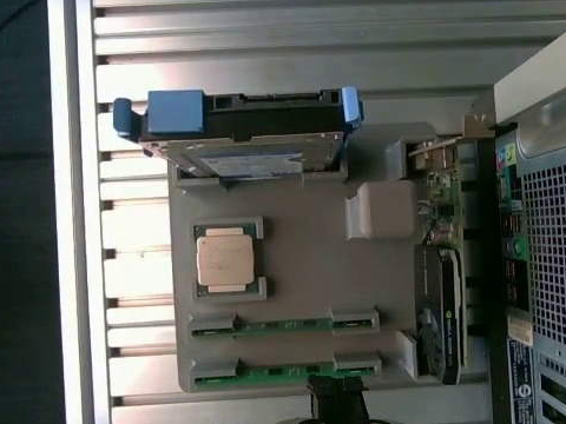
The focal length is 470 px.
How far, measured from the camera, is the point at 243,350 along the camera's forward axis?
37.0cm

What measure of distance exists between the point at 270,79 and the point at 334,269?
0.165 m

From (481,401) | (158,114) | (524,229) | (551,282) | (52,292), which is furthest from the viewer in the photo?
(52,292)

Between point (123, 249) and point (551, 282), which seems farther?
point (123, 249)

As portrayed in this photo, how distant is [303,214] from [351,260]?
0.053m

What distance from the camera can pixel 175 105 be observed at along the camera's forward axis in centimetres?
22.5

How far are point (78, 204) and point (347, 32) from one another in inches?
10.41

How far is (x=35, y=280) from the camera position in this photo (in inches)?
49.68

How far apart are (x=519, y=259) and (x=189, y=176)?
0.819 feet

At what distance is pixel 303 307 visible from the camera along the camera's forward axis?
0.369 meters

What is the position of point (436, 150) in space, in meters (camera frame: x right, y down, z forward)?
(0.104, -0.042, 0.307)

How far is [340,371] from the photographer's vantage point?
0.348 metres

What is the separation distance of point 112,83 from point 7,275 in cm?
109.0

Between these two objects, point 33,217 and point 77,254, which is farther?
point 33,217

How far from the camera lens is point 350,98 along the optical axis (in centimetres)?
21.7

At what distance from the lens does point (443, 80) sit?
38.1cm

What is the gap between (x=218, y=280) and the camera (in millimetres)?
359

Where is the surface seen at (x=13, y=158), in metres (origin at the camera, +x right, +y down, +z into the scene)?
(-0.719, -0.143, 1.284)

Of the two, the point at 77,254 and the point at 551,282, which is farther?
the point at 77,254

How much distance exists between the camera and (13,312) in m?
1.262

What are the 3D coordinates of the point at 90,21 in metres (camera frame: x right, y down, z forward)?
(-0.159, -0.158, 0.396)

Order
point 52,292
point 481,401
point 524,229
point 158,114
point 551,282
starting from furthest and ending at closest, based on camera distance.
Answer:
point 52,292 > point 481,401 > point 524,229 > point 551,282 > point 158,114

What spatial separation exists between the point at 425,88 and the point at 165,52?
0.715 feet
